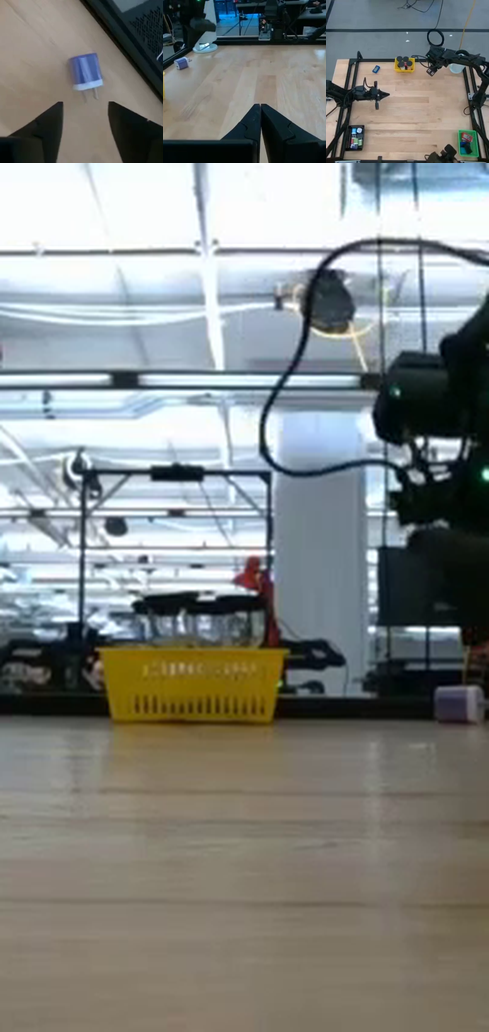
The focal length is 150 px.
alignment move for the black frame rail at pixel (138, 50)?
Right: 7.0 cm, up: 2.9 cm
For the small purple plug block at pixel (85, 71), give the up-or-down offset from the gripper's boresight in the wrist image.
Up: 1.2 cm
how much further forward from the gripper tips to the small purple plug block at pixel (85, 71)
4.8 cm
